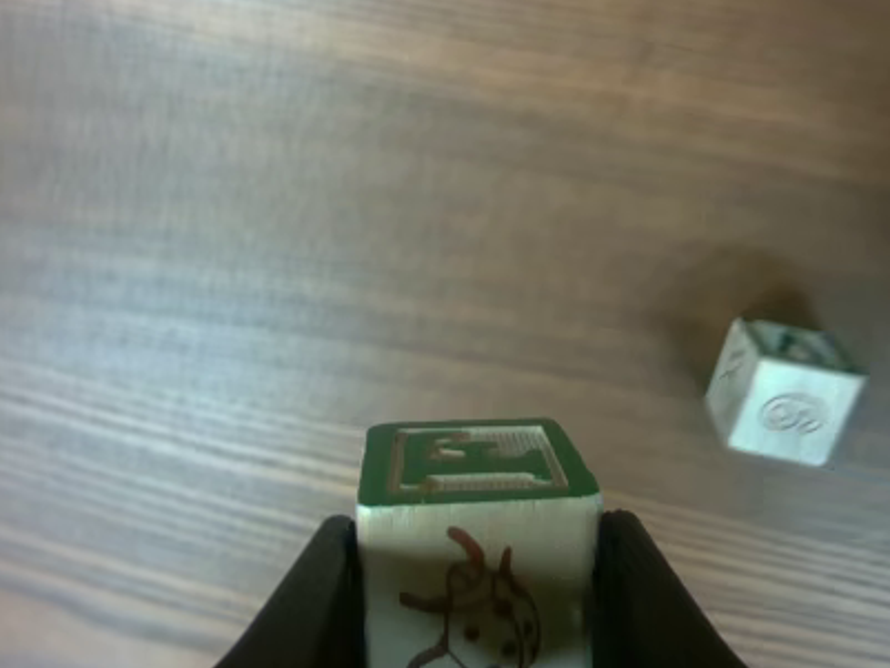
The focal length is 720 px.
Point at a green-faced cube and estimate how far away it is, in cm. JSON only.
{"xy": [476, 502], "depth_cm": 8.3}
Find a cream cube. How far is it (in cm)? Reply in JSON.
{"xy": [786, 380], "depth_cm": 19.5}
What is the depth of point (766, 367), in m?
0.20
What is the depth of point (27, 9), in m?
0.21
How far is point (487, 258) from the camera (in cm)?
22.1
